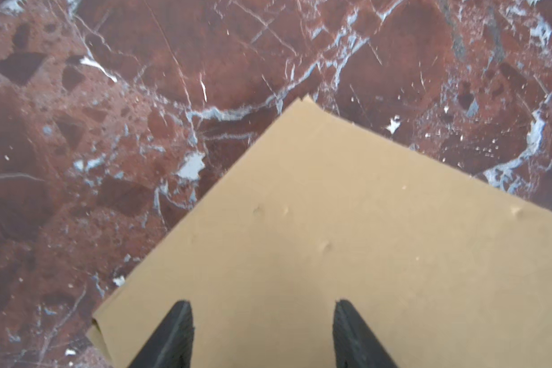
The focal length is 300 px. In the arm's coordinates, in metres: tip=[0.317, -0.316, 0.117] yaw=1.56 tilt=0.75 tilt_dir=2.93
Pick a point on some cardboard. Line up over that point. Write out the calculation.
Cardboard: pixel (523, 317)
Spot straight below the gripper: (245, 290)
Error right in the image ≈ 0.106 m
Error up in the image ≈ -0.007 m
Image right, in the arm's axes = (cos(yaw), sin(yaw)) = (cos(1.56), sin(1.56)) = (0.011, 1.000)
Image up, in the arm's axes = (-sin(yaw), cos(yaw)) = (-1.000, 0.011)
Move = error right * image right + error up * image up = 0.106 * (0.011, 1.000) + (-0.007) * (-1.000, 0.011) = (0.008, 0.106) m
Target = tip + move = (0.317, -0.316) + (0.008, 0.106) = (0.325, -0.210) m
Length of the move = sqrt(0.008^2 + 0.106^2) = 0.106 m
Lined up before the move (within 0.02 m)? 0.106 >= 0.02, so no
